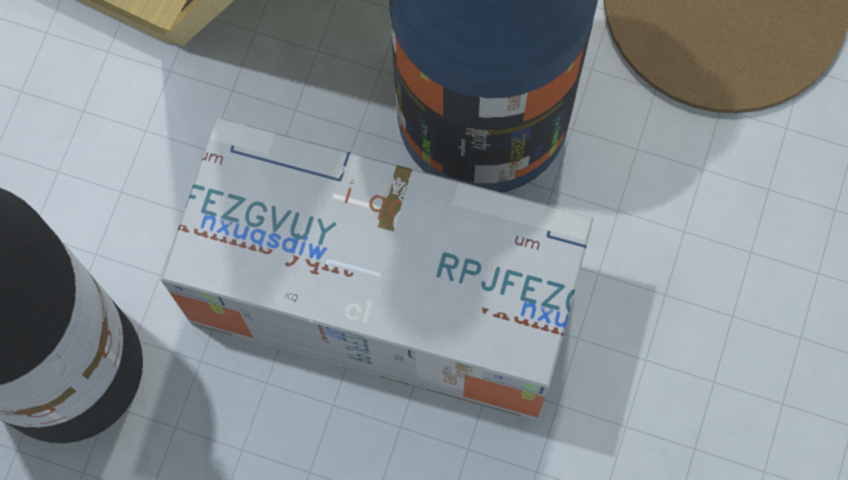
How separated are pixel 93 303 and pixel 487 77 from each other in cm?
15.0

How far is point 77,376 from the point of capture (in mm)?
517

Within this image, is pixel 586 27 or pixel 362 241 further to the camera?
pixel 362 241

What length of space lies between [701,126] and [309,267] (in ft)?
0.599

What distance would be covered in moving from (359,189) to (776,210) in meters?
0.176

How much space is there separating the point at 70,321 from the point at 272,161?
9.9 centimetres

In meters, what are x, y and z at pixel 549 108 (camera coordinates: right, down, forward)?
(0.044, -0.046, 0.541)

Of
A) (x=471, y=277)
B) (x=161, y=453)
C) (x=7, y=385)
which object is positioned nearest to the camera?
(x=7, y=385)

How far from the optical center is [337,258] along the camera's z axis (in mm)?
536

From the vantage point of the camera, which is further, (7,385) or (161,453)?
(161,453)

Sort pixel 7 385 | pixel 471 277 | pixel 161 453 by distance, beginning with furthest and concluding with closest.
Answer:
1. pixel 161 453
2. pixel 471 277
3. pixel 7 385

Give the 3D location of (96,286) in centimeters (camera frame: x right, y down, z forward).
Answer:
(-11.2, 1.6, 52.9)

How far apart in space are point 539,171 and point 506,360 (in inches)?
4.37

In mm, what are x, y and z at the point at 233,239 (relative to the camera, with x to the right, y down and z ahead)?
(-66, 0, 538)

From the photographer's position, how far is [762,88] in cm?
62.2

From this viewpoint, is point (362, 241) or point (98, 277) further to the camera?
point (98, 277)

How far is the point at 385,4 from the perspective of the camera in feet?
2.091

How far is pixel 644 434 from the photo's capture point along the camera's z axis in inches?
23.15

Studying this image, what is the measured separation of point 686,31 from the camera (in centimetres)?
62.9

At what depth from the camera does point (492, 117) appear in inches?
20.87

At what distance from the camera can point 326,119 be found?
624 mm

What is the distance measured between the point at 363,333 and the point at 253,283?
4.2cm

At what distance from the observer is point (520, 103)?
1.707ft
